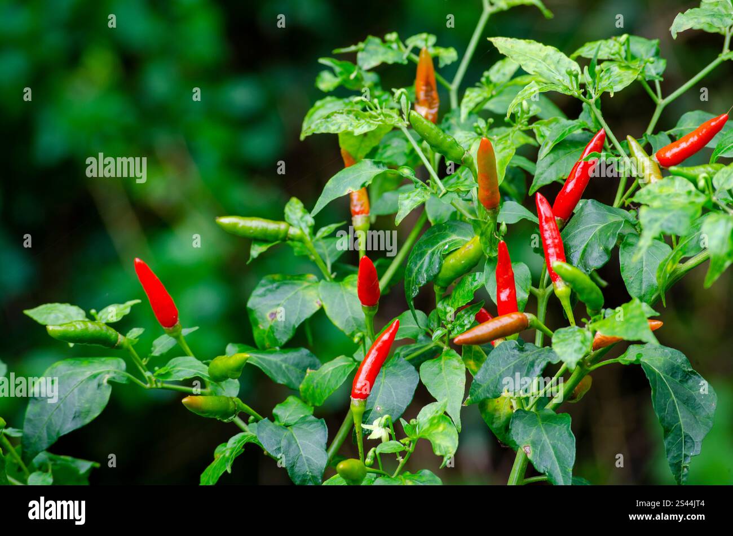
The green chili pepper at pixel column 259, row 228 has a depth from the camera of 480 mm.
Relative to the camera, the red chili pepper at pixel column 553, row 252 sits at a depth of 417 mm.
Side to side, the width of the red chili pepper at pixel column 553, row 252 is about 7 mm.
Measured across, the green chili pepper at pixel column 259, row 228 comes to 9 mm.
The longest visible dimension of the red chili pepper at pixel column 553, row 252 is 51 mm.
